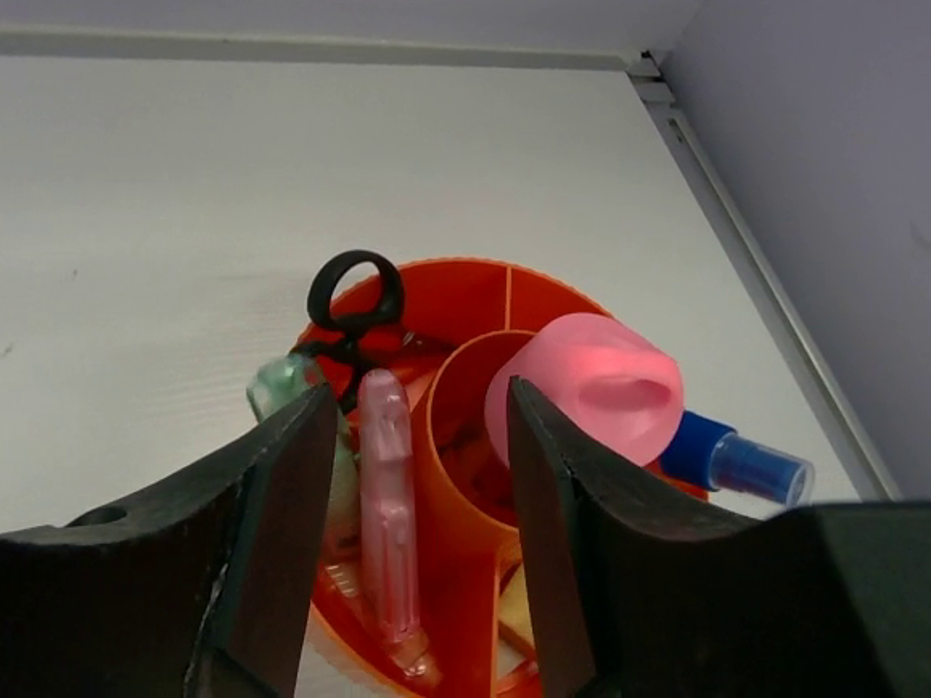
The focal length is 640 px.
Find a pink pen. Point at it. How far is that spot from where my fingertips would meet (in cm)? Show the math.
Where the fingertips would meet: at (419, 399), depth ≈ 14.9 cm
Pink pen: at (388, 489), depth ≈ 17.5 cm
Ahead = object depth - fingertip depth = 17.5 - 14.9 = 2.6 cm
Right of the fingertips ≈ -1.0 cm
Down from the fingertips ≈ 2.9 cm
Total distance = √(ahead² + right² + down²) = √(2.6² + (-1.0)² + 2.9²) = 4.0 cm
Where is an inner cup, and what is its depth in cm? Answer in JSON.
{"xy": [463, 410], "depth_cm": 19.5}
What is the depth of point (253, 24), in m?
0.410
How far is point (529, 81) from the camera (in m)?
0.452
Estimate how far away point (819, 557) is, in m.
0.033
